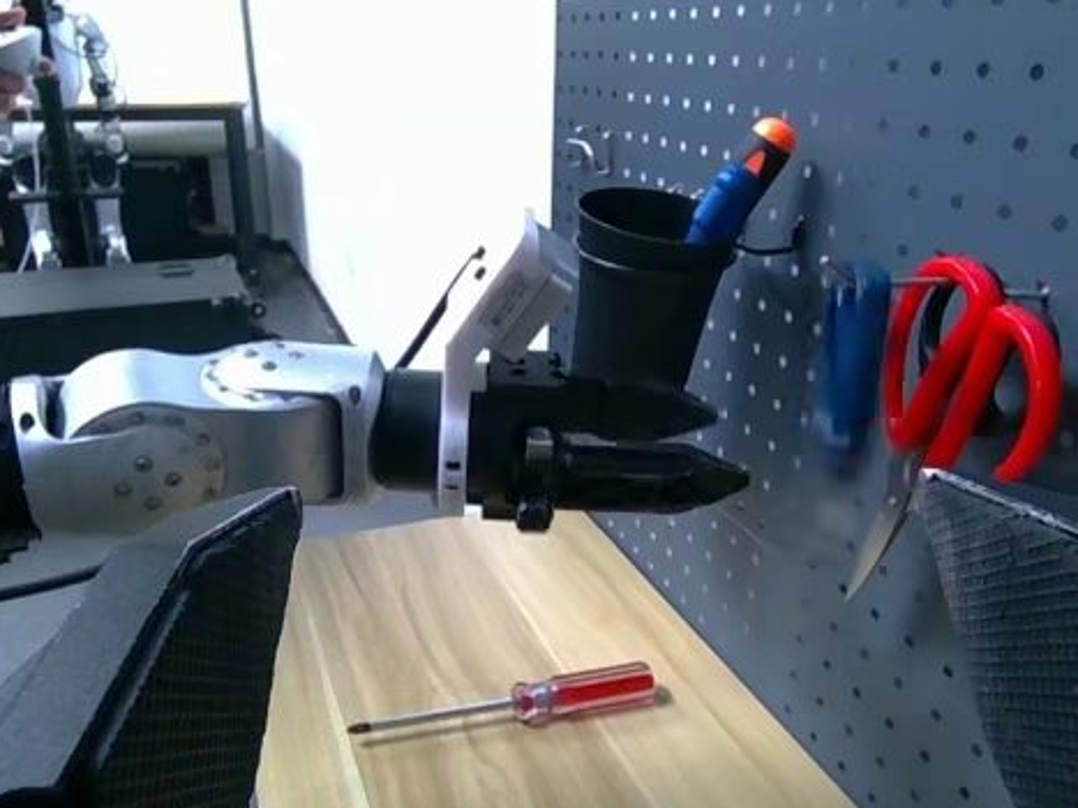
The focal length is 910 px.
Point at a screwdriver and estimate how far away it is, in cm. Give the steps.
Position in the image: (612, 686)
Endpoints: (362, 733), (655, 680)
Size in the image = √((655 − 362)² + (733 − 680)²) = 298 px
True size ≈ 17.5 cm
Distance = focal length × true size / size in the image = 910 × 17.5 / 298 = 53.4 cm
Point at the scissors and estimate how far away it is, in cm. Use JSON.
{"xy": [929, 430], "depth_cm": 32.7}
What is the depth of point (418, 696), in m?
0.548
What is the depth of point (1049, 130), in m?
0.310
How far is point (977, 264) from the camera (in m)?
0.317
